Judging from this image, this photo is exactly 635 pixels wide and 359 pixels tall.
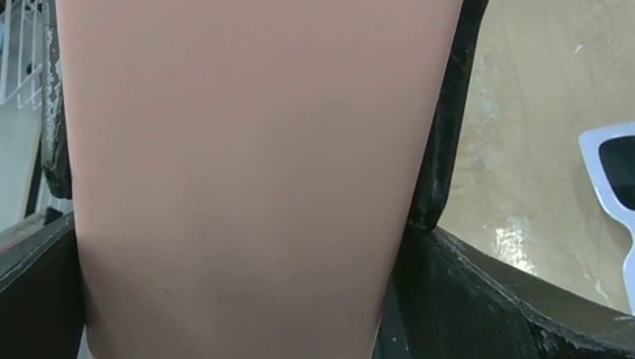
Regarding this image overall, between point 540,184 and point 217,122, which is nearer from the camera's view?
point 217,122

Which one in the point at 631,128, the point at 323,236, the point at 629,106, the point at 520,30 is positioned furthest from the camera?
the point at 520,30

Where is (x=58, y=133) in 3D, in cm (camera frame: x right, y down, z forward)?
(-5.1, -0.9, 10.6)

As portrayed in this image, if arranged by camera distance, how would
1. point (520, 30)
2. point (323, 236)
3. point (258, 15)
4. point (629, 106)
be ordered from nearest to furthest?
point (258, 15), point (323, 236), point (629, 106), point (520, 30)

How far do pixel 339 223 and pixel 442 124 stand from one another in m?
0.028

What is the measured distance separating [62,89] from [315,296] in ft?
0.215

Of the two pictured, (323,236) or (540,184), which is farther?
(540,184)

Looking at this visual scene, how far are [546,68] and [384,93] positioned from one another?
371 mm

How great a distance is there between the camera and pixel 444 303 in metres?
0.112

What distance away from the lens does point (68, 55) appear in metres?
0.093

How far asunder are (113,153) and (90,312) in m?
0.042

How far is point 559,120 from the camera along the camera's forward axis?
41.2cm

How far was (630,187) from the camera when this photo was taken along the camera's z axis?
0.346 metres

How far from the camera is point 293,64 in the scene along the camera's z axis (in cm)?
9.6

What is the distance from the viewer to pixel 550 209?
394mm

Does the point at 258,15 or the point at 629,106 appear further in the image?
the point at 629,106

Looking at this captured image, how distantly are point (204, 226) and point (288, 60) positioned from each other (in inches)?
1.44

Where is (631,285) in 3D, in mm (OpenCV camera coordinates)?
(165, 56, 325)

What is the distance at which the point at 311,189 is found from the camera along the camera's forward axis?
0.351 feet

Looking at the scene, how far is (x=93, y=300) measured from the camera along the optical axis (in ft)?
0.392

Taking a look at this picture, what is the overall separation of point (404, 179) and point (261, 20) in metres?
0.040

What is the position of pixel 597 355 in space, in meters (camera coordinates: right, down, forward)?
(0.030, 0.019, 0.066)

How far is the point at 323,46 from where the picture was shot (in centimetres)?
9.5
